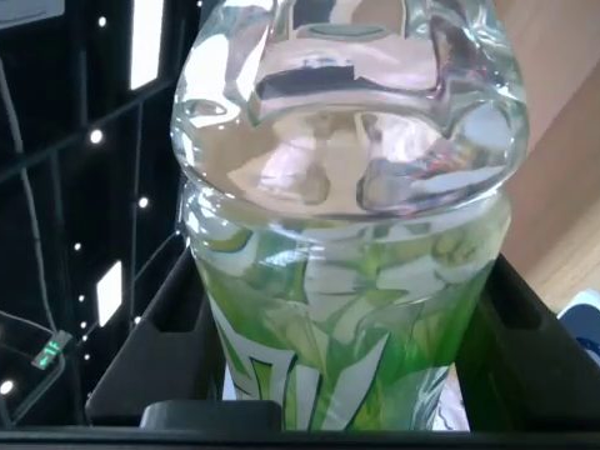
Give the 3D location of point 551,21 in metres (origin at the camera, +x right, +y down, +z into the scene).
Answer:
(0.206, -0.166, 0.329)

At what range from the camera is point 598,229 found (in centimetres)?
27.1

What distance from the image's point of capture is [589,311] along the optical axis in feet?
0.500

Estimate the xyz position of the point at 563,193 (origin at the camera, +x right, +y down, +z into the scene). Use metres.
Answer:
(0.213, -0.026, 0.327)

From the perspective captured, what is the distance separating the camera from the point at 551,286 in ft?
0.978

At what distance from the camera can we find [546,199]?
34.6 cm

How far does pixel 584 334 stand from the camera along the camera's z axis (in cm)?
15.2

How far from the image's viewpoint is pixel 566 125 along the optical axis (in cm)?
35.7

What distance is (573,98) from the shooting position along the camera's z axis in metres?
0.363

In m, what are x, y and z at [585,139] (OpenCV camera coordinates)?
(0.229, -0.069, 0.322)

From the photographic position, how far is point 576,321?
15.7 centimetres

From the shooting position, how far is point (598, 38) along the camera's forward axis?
0.331m
